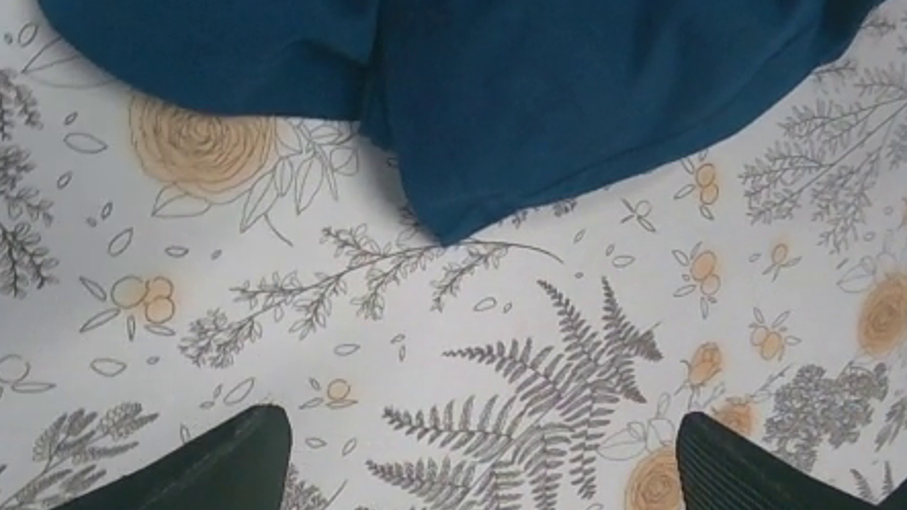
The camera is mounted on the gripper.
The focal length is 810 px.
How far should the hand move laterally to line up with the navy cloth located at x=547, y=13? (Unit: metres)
0.017 m to the right
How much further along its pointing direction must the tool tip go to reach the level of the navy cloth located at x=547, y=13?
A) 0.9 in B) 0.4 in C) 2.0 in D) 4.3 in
D
